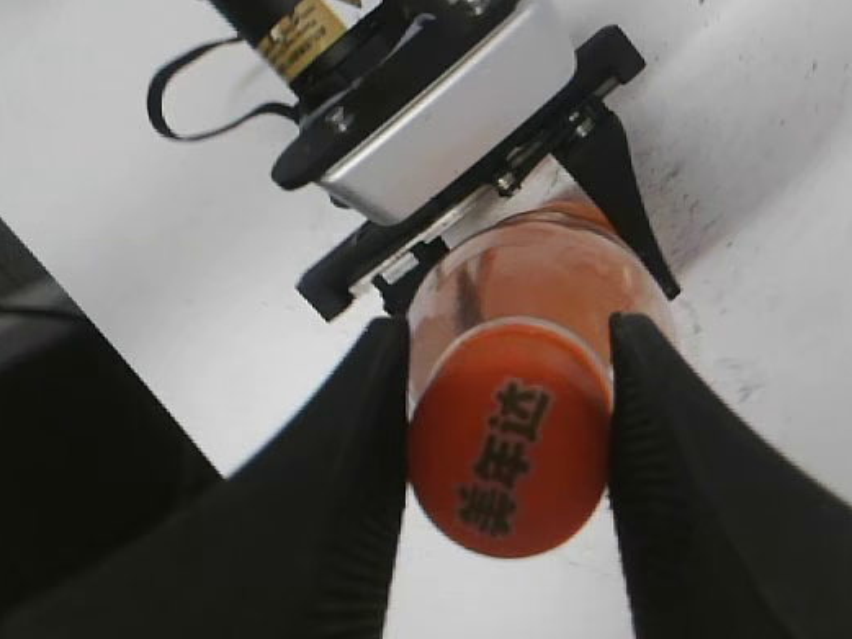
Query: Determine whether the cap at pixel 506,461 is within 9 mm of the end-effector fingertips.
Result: no
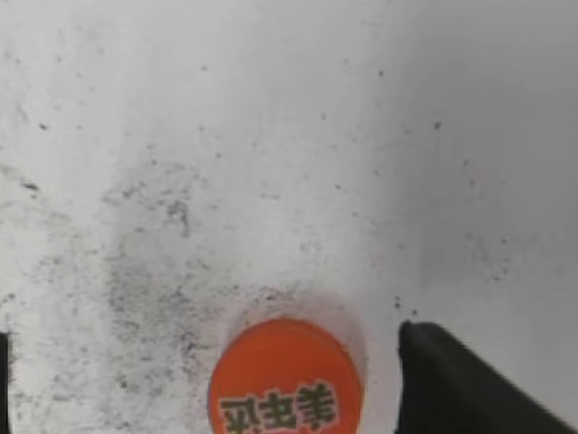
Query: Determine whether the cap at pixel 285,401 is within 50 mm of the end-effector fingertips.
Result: yes
